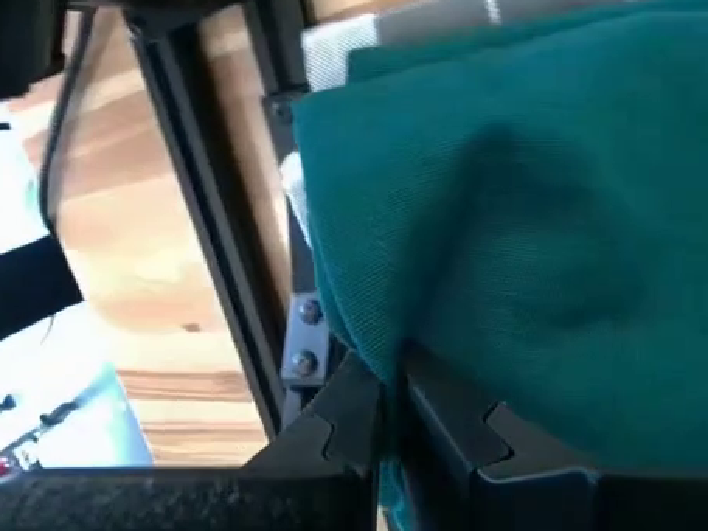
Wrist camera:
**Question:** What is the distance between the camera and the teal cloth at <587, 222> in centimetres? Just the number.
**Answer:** 11.7

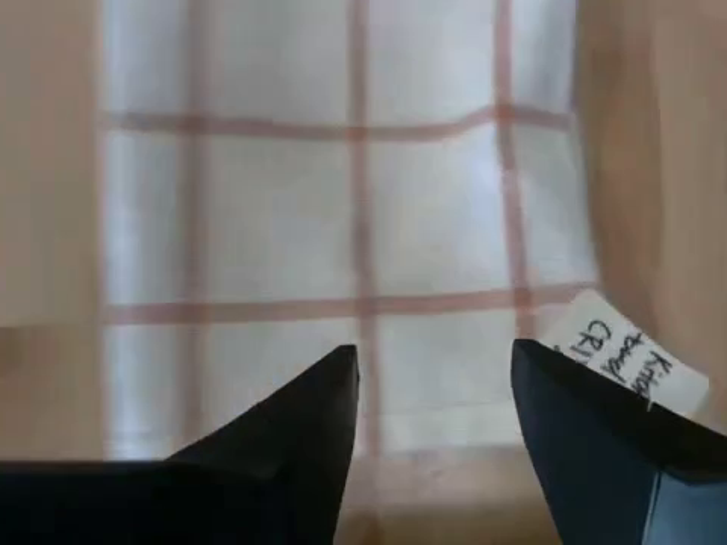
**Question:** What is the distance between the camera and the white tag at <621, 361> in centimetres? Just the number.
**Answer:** 17.7

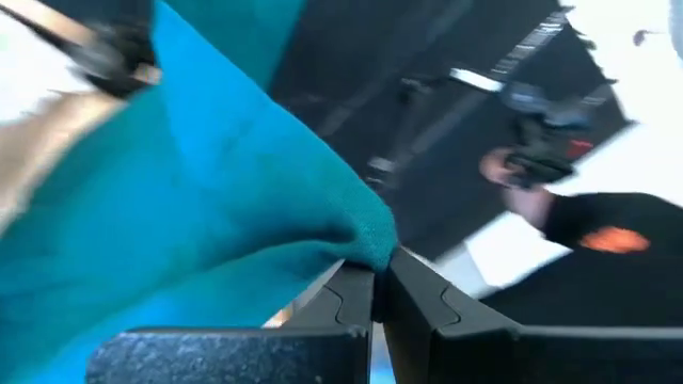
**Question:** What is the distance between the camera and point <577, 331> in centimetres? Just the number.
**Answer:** 3.5

